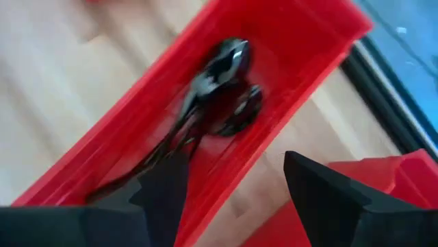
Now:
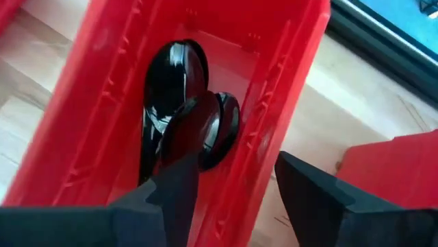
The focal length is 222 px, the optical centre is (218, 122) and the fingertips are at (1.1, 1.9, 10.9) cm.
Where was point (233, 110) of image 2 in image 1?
[257, 100]
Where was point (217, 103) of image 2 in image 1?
[248, 91]
